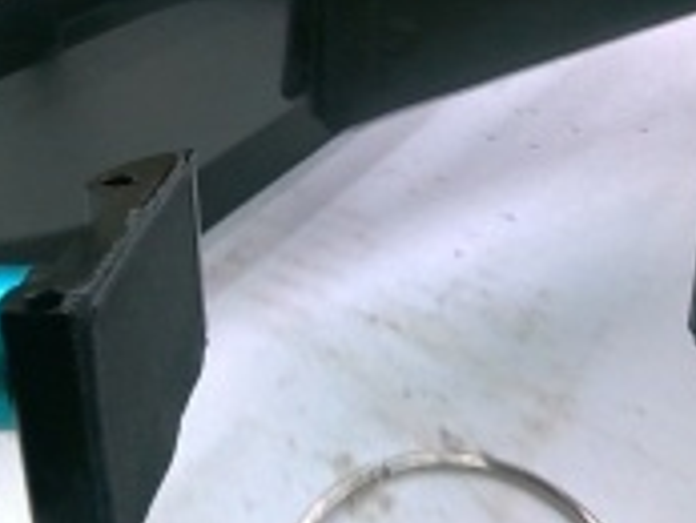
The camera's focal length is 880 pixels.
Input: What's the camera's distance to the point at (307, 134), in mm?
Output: Looks like 342 millimetres.
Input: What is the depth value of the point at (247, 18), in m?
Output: Roughly 0.444 metres.
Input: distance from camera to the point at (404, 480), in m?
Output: I'd say 0.239 metres.
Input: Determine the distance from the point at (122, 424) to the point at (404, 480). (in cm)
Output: ~16.7 centimetres
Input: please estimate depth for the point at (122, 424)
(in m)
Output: The camera is 0.083 metres from the point at (122, 424).
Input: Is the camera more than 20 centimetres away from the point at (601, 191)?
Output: yep
